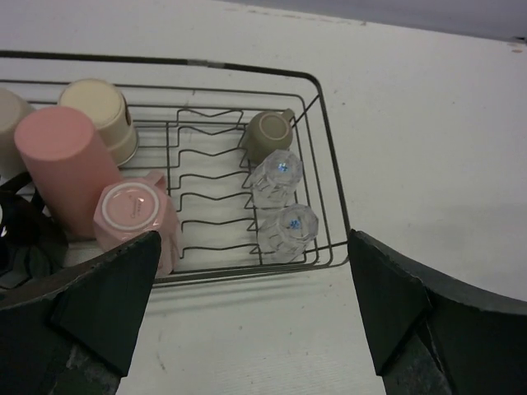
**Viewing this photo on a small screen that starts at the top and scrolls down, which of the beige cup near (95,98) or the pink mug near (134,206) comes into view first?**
the beige cup

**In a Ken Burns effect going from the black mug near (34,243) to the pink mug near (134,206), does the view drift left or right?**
right

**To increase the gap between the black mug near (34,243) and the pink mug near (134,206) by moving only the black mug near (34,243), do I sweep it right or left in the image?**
left

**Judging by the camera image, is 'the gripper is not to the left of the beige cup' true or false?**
true

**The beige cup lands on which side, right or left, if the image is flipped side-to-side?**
right

